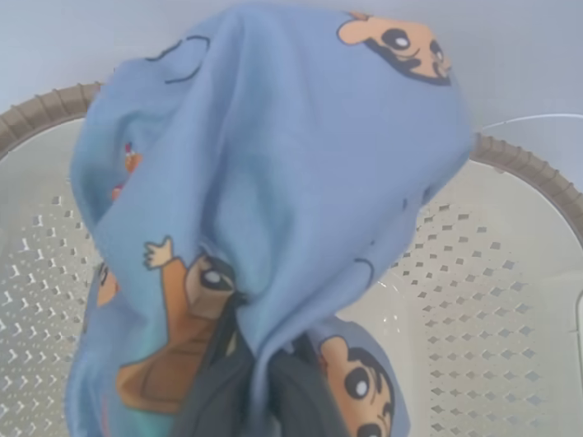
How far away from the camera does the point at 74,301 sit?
175mm

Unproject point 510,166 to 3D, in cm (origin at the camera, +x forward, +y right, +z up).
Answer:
(18.4, 9.9, 2.3)

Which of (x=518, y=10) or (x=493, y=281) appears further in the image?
(x=493, y=281)

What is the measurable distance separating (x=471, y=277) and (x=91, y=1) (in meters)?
0.250

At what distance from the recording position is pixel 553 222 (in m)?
0.200

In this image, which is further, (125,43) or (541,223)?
(541,223)

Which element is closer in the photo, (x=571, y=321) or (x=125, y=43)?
(x=125, y=43)

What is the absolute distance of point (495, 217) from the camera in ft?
0.710

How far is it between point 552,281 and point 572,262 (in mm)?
18

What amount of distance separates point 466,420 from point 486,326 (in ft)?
0.208

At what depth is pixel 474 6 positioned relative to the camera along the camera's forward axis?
0.131 metres

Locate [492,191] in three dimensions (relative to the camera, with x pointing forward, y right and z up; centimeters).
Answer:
(19.9, 9.8, 1.3)

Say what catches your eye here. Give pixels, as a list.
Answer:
- garment [272, 146]

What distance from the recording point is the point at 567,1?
128 millimetres

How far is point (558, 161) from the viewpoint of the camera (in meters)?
0.233

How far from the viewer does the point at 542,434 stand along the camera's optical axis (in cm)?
22.3

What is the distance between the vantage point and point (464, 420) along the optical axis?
0.857 ft
